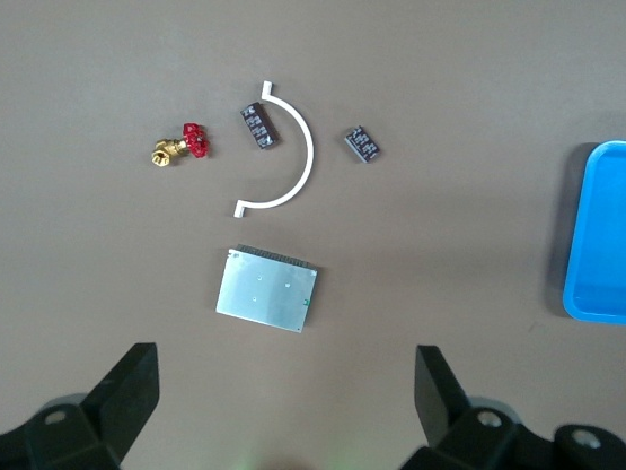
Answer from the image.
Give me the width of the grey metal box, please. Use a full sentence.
To fit around the grey metal box, the fingers should spread 5.1 inches.
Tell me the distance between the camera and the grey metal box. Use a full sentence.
The grey metal box is at a depth of 24.9 inches.
